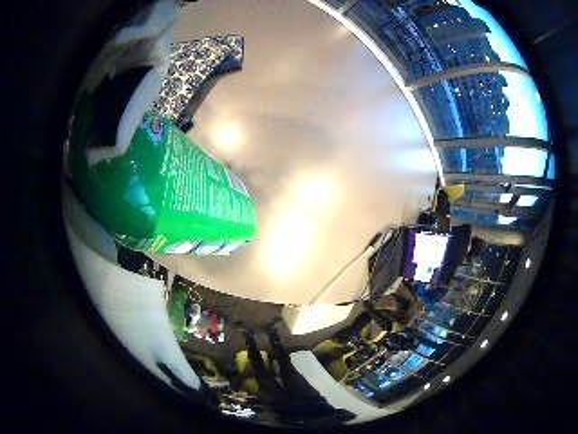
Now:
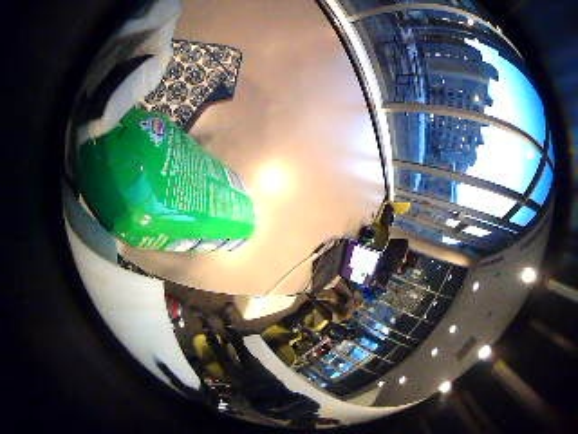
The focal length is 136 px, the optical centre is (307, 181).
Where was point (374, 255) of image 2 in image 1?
[442, 241]
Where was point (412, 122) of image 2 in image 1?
[441, 97]
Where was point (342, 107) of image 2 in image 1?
[360, 71]
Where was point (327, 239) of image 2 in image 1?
[384, 228]
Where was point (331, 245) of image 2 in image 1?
[389, 235]
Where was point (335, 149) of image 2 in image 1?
[367, 112]
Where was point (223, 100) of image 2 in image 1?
[232, 70]
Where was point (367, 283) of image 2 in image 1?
[433, 281]
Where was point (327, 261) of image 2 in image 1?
[386, 257]
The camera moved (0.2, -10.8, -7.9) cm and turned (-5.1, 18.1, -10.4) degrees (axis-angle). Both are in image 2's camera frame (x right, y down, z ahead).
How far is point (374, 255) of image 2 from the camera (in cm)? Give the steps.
Same point in image 1: (442, 241)
Lens distortion: too large to triangulate
Depth by eye ≈ 61.5 cm
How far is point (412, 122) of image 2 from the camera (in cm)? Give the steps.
Same point in image 1: (441, 97)
Lens distortion: too large to triangulate
Depth by eye ≈ 250.1 cm
